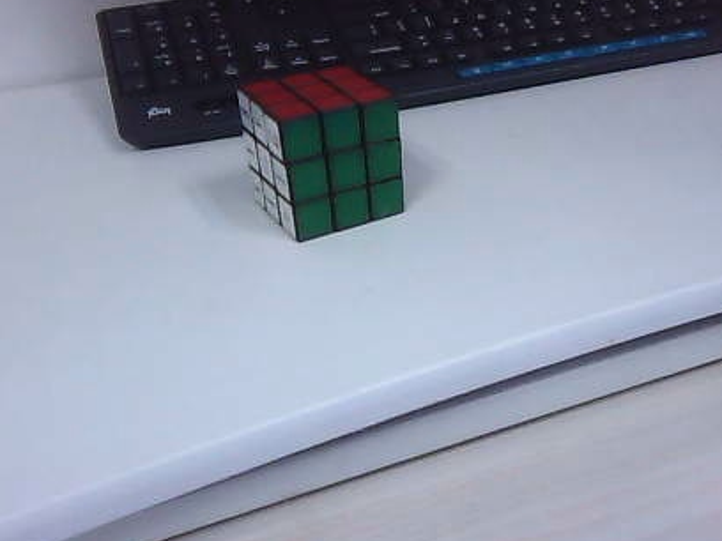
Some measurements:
the cube near (319, 128) grip opening:
7 centimetres
measured distance the keyboard near (457, 29) to the cube near (319, 128):
23 centimetres
depth to the keyboard near (457, 29):
53 centimetres
